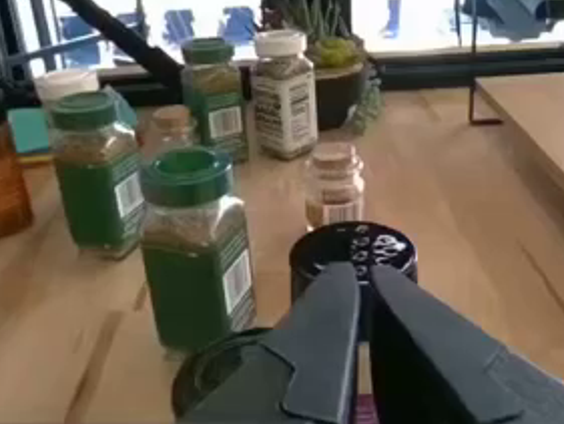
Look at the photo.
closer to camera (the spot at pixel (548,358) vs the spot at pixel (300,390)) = the spot at pixel (300,390)
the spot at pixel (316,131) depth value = 59.4 cm
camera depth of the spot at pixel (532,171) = 50.3 cm
